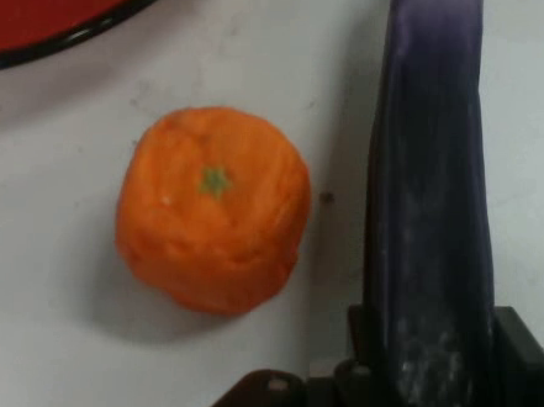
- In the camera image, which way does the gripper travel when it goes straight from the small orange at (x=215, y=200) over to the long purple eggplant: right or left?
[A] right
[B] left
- A
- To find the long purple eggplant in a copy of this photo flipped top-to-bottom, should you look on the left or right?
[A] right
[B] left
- A
